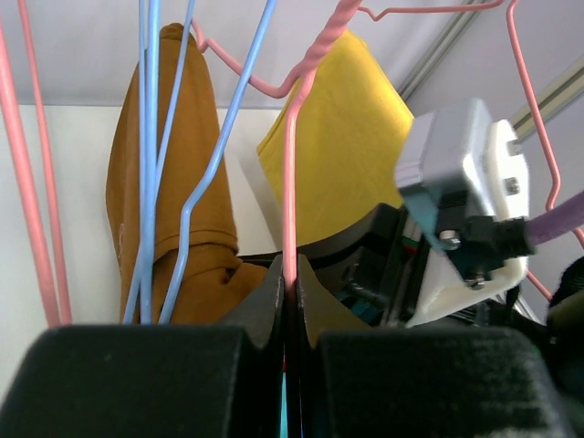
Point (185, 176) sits 21.9 cm from the camera.
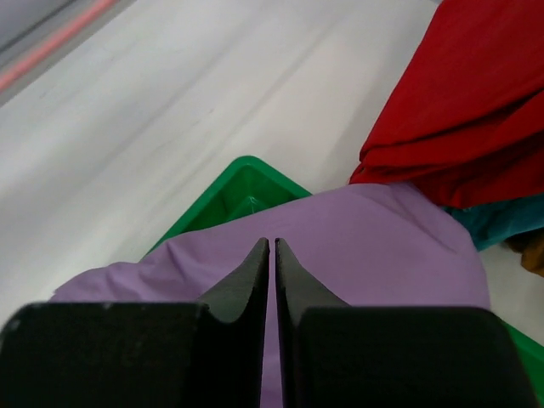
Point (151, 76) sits 44.4 cm from the camera.
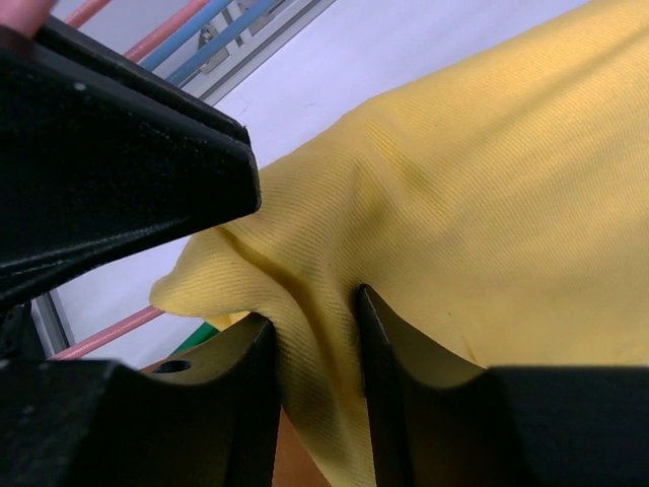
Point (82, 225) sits 6.4 cm from the camera.
